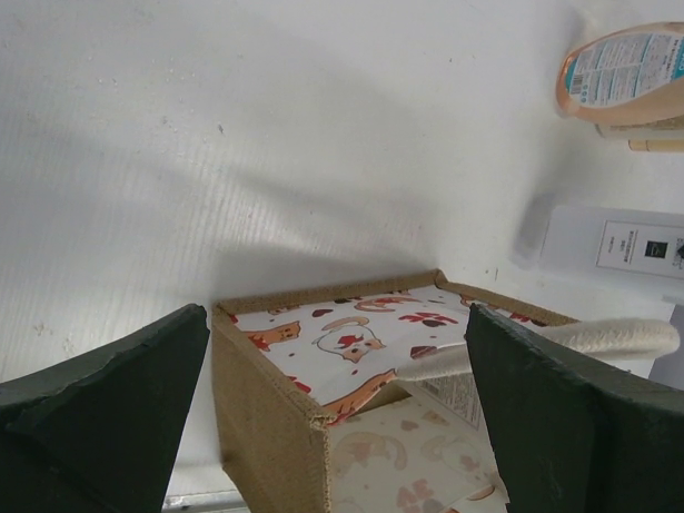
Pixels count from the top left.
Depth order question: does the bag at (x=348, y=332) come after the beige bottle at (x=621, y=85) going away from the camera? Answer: no
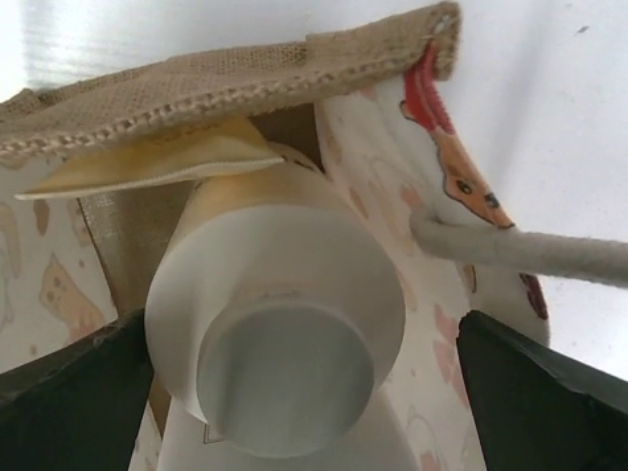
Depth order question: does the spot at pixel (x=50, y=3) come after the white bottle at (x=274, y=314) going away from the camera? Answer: yes
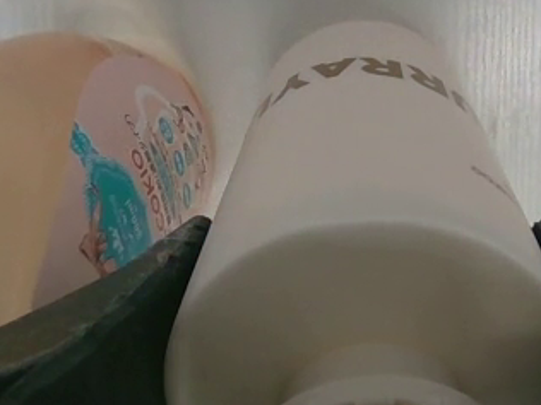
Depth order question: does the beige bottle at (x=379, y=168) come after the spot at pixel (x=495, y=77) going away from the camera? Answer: no
